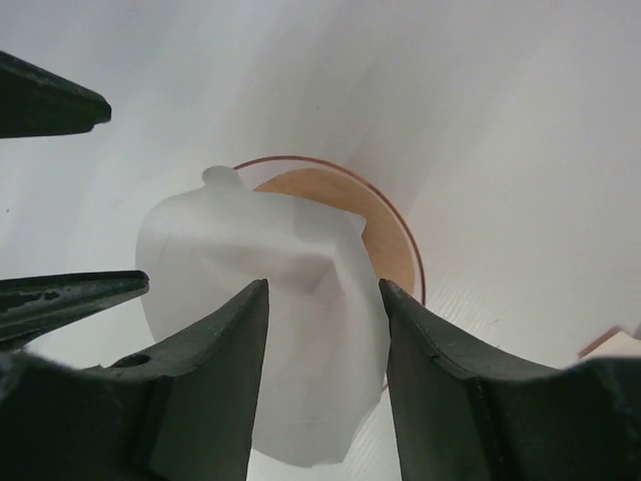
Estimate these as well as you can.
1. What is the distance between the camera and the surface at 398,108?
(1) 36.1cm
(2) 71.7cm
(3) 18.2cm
(1)
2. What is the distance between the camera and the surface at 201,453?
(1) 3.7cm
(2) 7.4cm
(2)
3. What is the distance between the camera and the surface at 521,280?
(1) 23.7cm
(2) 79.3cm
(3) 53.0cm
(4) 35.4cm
(4)
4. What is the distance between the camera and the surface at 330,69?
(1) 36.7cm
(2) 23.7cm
(1)
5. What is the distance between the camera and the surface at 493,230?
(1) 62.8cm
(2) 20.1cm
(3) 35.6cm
(3)
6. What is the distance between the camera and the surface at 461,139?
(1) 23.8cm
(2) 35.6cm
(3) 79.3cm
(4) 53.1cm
(2)
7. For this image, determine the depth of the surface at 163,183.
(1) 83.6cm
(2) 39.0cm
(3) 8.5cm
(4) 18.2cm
(2)
